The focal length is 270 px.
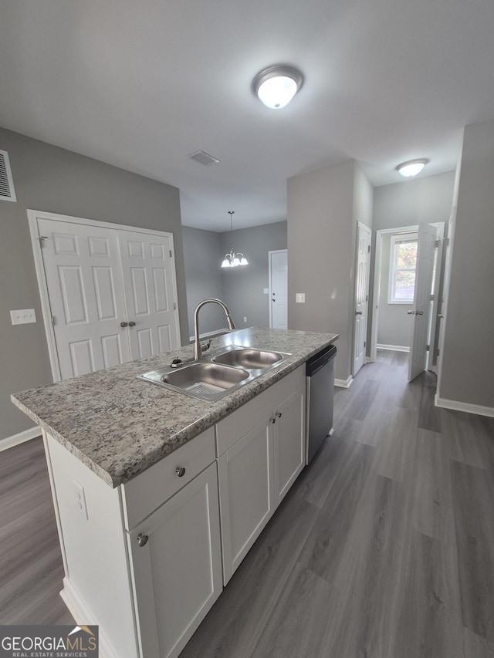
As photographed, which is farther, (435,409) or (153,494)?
(435,409)

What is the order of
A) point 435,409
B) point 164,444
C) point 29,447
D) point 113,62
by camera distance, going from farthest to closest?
point 435,409, point 29,447, point 113,62, point 164,444

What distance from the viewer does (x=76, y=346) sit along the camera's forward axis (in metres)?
2.80

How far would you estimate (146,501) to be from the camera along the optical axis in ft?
2.50

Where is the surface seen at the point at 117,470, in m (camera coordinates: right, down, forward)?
(-0.32, 0.35, 0.67)

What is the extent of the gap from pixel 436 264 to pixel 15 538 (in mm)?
5078

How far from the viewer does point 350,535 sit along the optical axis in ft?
4.90

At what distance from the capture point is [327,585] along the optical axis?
4.12ft

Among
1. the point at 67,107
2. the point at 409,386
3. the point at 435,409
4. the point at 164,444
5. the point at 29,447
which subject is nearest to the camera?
the point at 164,444

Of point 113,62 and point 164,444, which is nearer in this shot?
point 164,444

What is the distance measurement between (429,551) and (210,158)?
3656 millimetres

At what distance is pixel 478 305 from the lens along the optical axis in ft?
8.68

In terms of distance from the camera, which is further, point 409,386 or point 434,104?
point 409,386

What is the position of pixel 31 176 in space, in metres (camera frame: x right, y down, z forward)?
(-1.97, -1.40, 2.43)

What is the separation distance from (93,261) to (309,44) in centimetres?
261

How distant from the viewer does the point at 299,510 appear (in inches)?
65.6

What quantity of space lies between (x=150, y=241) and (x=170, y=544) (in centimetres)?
332

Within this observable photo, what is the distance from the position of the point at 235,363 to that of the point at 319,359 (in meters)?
0.60

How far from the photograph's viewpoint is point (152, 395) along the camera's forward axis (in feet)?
3.76

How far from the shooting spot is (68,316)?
8.95 feet

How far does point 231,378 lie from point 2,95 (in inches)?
100

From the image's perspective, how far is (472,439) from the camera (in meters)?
2.34

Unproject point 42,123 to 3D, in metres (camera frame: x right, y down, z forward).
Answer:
(-1.71, -1.71, 2.21)
